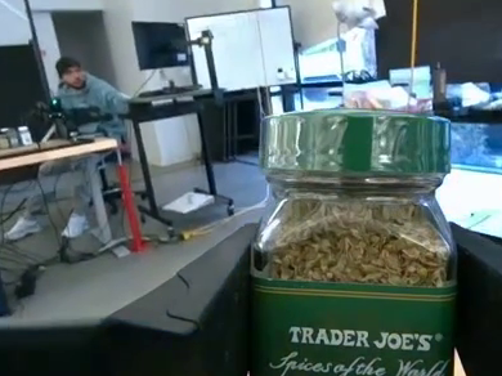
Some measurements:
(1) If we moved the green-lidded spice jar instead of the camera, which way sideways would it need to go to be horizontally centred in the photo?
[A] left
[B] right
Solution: [A]
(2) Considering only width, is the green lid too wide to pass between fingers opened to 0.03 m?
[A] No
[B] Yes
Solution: [A]
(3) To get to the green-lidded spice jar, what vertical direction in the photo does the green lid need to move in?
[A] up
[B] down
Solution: [B]
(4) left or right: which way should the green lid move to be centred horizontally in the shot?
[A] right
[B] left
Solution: [B]
